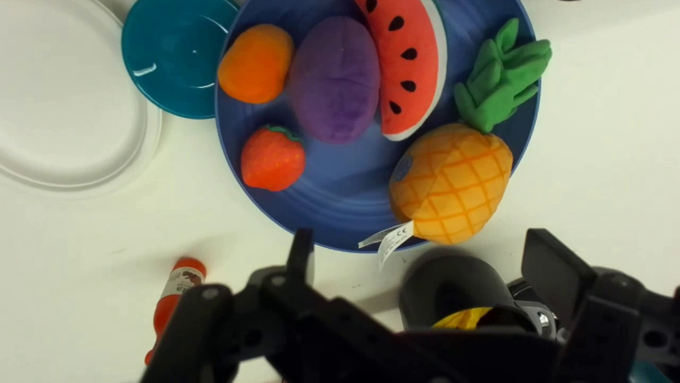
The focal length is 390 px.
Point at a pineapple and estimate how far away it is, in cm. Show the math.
Position in the image: (451, 183)
Opposite edges: (413, 233), (549, 44)
Size in the image = √((549 - 413)² + (233 - 44)²) = 233 px
Physical size ≈ 16.5 cm
Distance = focal length · physical size / size in the image = 390 · 16.5 / 233 = 27.6 cm
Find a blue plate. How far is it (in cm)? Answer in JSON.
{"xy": [342, 193], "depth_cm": 36.4}
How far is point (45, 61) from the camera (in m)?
0.302
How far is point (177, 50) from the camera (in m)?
0.297
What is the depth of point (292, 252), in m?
0.136
